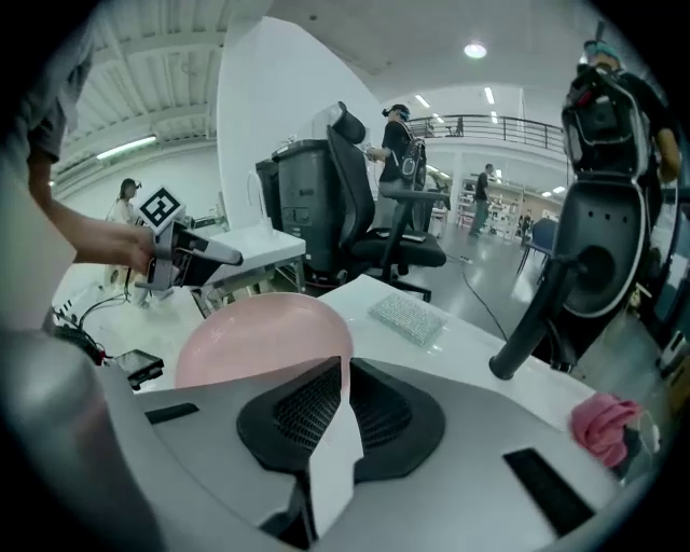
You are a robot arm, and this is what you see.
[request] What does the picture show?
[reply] A fisheye view from a gripper over a white table with a plate and a crumpled cloth, in a large indoor space with several people and office chairs.
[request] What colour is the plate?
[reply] Pale pink.
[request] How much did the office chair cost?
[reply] Can't tell from the photo.
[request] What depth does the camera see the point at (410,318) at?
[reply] ~27.8cm
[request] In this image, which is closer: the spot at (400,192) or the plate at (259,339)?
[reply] The plate at (259,339)
